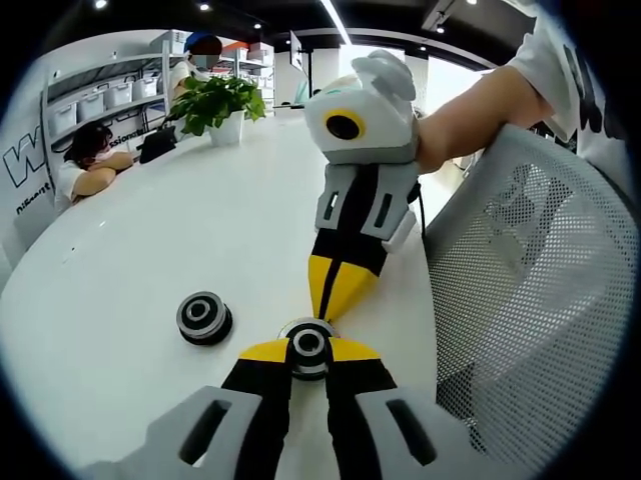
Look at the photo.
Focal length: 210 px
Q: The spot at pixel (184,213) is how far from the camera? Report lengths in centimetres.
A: about 28.7 centimeters
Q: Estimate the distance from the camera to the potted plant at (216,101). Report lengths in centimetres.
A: about 53.7 centimeters
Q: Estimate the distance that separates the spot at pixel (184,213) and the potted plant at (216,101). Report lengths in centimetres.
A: about 51.8 centimeters
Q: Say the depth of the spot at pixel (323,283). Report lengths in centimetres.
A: about 14.7 centimeters
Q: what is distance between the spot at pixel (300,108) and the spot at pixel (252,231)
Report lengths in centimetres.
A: about 191.1 centimeters
